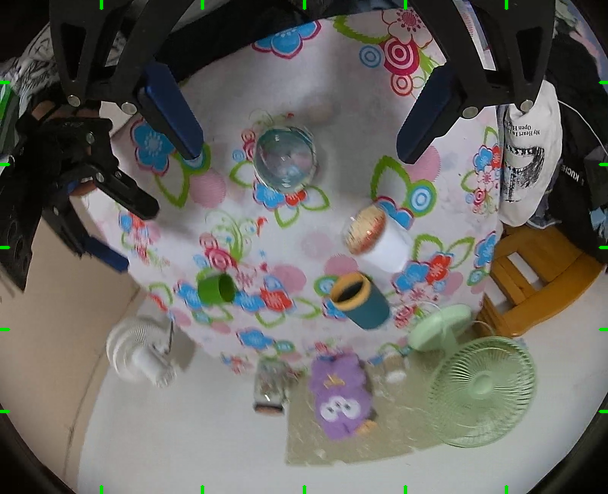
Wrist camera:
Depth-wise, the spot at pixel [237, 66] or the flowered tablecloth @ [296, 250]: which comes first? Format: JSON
{"result": "spot at pixel [237, 66]"}
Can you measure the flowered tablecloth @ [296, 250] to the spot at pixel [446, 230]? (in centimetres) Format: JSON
{"result_cm": 24.3}
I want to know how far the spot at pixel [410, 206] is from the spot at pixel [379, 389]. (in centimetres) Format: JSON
{"result_cm": 48.3}
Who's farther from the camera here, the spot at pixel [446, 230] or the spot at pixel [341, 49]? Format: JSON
{"result": "spot at pixel [446, 230]"}
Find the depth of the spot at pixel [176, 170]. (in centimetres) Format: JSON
{"result_cm": 28.2}
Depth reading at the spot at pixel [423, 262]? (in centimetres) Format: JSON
{"result_cm": 35.7}
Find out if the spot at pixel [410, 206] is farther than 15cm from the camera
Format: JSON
{"result": true}
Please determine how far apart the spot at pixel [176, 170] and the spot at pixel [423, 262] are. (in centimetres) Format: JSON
{"result_cm": 40.9}
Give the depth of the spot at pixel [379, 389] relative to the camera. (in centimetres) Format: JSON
{"result_cm": 47.7}
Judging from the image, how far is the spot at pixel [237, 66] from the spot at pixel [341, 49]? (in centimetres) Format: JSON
{"result_cm": 12.0}
